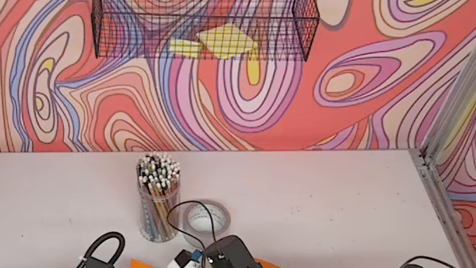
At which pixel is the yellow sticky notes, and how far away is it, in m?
(223, 40), 0.931 m
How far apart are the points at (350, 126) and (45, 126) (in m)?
0.726
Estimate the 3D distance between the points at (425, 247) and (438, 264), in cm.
58.0
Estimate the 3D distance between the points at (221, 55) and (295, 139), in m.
0.464
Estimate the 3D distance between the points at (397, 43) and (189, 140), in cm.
49.1
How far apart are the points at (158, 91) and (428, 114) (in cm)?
63.4
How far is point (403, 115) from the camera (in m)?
1.201
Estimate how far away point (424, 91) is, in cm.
115.1
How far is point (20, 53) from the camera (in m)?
1.067
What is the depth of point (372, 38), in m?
1.041
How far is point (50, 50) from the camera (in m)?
1.061
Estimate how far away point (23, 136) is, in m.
1.232
